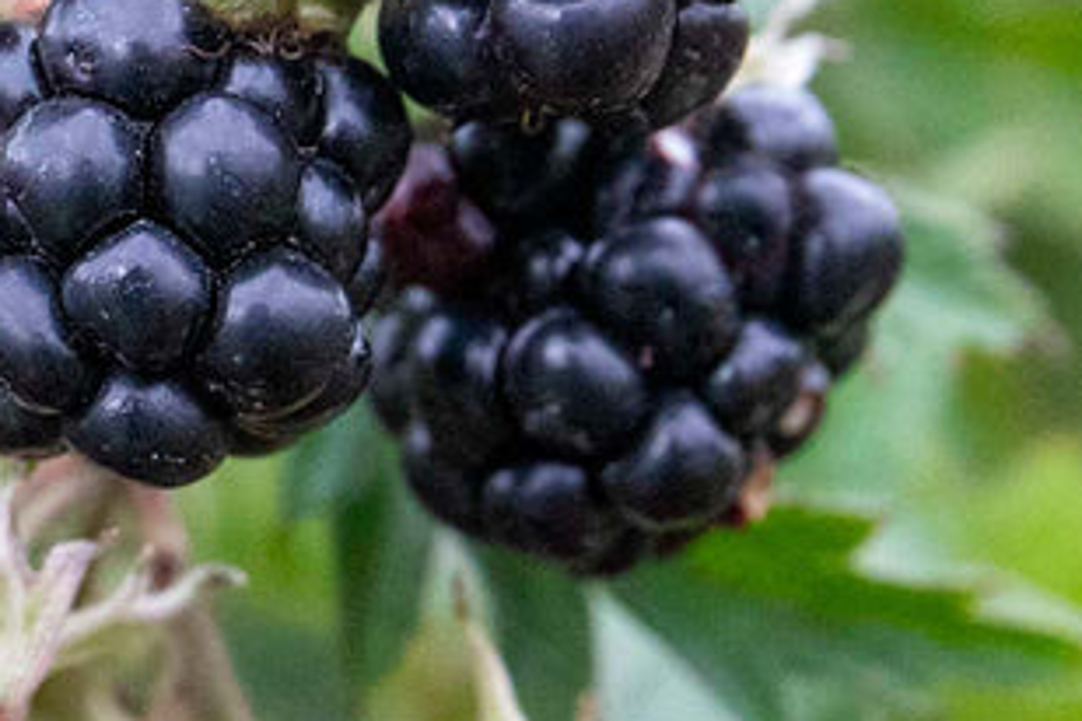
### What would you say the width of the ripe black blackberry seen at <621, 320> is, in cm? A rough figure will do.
Roughly 2 cm

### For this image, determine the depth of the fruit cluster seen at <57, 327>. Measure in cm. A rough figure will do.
Roughly 15 cm

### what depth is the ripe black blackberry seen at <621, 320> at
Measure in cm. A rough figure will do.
Roughly 16 cm

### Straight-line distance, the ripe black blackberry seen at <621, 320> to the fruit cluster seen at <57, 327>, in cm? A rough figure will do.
Roughly 3 cm

